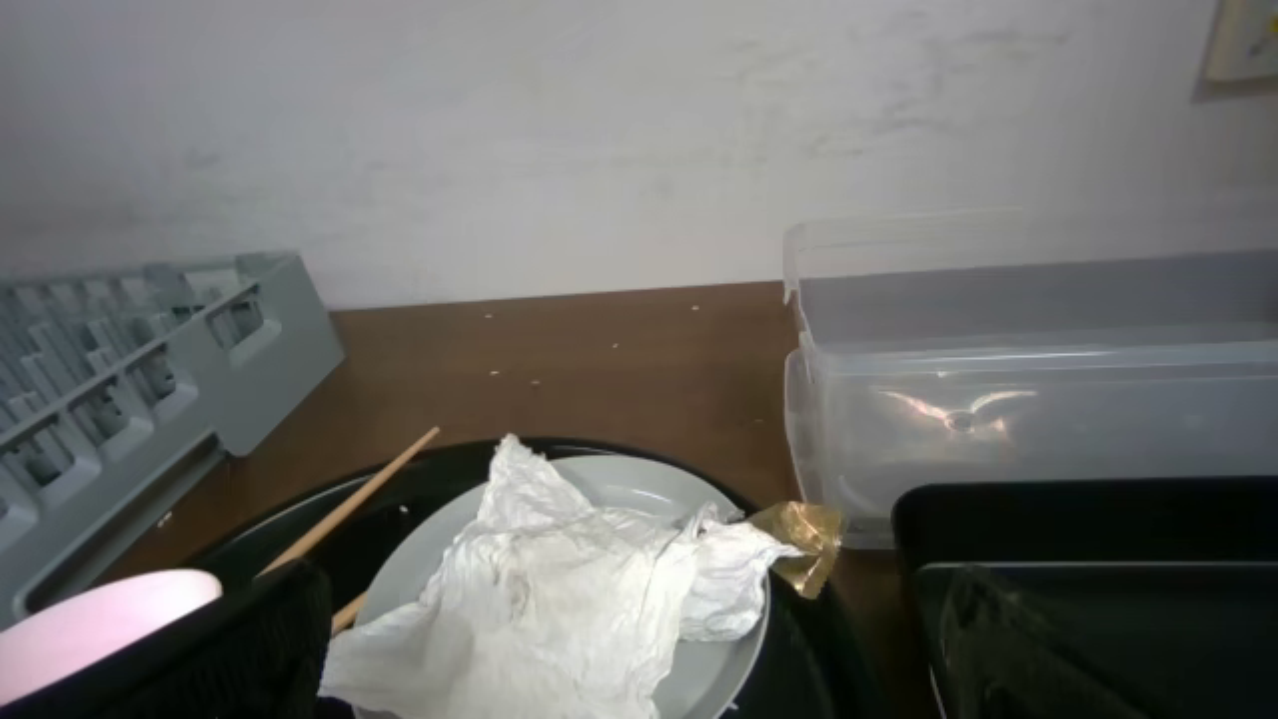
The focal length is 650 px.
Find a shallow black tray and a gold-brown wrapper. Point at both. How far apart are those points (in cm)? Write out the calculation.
Shallow black tray: at (809, 682), depth ≈ 25.8 cm
Gold-brown wrapper: at (805, 526), depth ≈ 27.6 cm
Gap across the image ≈ 5.8 cm
Depth gap = 27.6 − 25.8 = 1.8 cm
Straight-line distance = √(gap across the image² + depth gap²) = √(5.8² + 1.8²) = 6.1 cm
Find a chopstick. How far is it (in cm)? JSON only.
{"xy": [374, 482], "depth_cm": 37.9}
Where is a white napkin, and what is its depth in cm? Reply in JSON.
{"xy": [570, 588], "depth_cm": 28.6}
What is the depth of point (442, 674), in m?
0.28
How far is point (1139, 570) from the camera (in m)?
0.28
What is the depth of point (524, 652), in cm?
27.7
